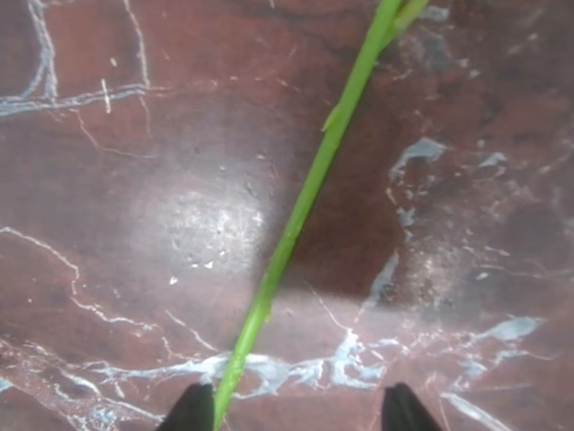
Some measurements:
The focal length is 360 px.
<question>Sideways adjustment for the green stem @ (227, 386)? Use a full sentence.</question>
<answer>The horizontal offset in the image from the tool tip to the green stem @ (227, 386) is 2.6 cm to the left.</answer>
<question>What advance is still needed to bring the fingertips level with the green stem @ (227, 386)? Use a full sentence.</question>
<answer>Along the gripper's pointing direction, the green stem @ (227, 386) lies ahead of the fingertips by 2.7 cm.</answer>
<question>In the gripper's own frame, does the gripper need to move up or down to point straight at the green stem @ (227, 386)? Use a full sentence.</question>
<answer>In gripper coordinates, the vertical direction toward the green stem @ (227, 386) is down.</answer>
